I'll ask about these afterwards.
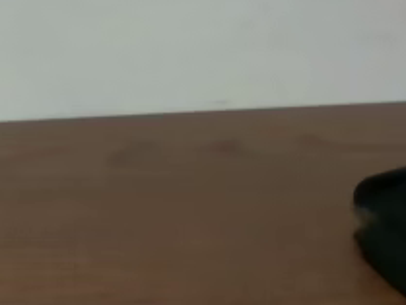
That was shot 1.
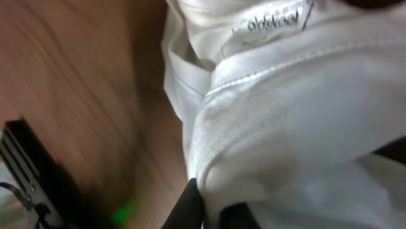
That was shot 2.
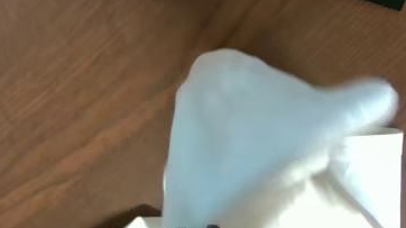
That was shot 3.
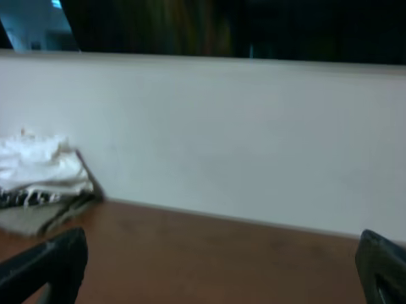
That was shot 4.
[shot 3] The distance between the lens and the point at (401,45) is 304 mm.
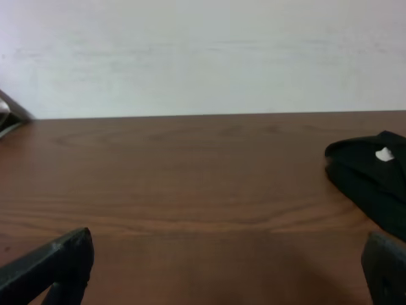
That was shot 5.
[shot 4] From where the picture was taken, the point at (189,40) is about 625 mm away.
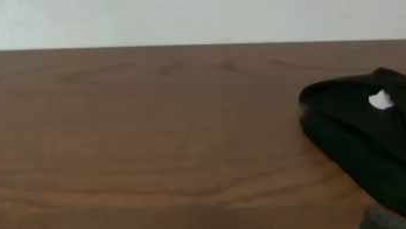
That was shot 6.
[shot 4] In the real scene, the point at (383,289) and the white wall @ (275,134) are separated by 528 mm, point to point.
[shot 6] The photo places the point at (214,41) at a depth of 602 mm.
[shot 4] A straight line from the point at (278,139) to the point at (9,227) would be 581 mm long.
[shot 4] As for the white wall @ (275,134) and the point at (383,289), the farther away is the white wall @ (275,134).
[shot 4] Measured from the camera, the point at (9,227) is 577 mm away.
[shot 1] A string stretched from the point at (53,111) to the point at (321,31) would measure 260 mm.
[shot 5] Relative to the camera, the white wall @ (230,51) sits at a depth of 536 mm.
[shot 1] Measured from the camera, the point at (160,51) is 596 mm away.
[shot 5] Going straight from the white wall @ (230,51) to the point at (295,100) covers 172 mm.
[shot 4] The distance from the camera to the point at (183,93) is 630 mm.
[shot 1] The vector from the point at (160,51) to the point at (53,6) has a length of 106 mm.
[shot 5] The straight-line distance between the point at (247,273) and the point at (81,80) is 520 mm.
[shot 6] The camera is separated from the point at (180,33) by 590 mm.
